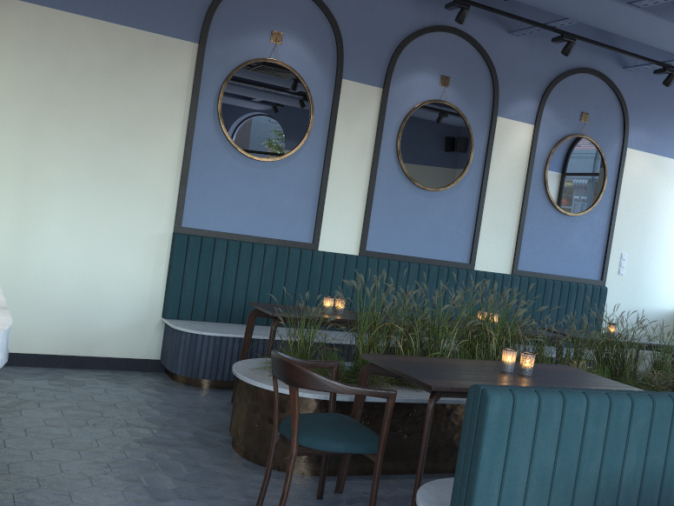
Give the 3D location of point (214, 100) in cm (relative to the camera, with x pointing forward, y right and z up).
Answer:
(633, -100, 125)

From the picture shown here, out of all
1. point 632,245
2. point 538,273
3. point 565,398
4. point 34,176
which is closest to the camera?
point 565,398

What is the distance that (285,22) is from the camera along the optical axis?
6.53 m

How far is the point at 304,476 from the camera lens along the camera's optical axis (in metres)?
4.26

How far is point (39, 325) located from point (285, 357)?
10.5 ft

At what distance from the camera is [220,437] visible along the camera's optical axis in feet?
15.6

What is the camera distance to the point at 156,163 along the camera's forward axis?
6.18 meters

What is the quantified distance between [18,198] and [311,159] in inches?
94.3

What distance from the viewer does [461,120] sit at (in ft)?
24.2

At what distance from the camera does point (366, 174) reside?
701cm

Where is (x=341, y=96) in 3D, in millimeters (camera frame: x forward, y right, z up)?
(6826, 43, 1386)

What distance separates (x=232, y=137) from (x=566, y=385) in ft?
11.8

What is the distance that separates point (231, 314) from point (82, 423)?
6.61 ft

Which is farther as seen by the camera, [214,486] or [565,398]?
[214,486]

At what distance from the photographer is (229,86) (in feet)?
20.9

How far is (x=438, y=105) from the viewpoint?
7252mm

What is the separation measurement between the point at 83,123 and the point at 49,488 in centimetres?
315

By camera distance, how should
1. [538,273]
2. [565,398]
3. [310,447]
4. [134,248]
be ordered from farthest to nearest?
[538,273]
[134,248]
[310,447]
[565,398]

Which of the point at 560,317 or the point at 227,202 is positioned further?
the point at 560,317

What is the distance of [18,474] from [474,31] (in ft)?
18.4

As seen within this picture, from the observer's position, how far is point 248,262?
6516 millimetres

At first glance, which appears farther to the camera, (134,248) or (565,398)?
(134,248)

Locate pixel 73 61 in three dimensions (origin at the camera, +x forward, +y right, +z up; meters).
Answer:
(5.84, -1.98, 1.44)
